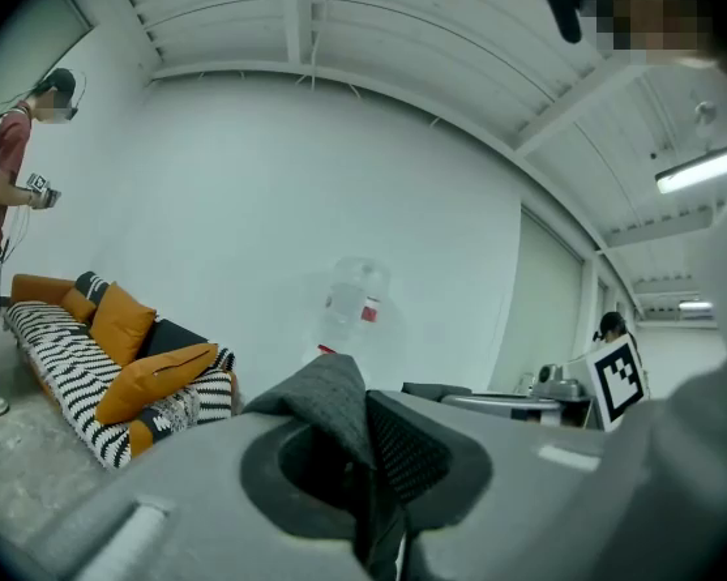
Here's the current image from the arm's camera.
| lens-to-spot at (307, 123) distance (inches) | 45.6 |
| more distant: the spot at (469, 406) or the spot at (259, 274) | spot at (259, 274) |
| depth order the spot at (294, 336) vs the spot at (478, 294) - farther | spot at (478, 294) |
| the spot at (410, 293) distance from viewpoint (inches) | 45.6 |
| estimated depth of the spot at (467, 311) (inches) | 48.0 |
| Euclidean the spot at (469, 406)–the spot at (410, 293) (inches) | 41.1 |
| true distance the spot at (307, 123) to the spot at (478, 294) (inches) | 67.6 |
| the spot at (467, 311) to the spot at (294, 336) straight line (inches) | 43.3 |
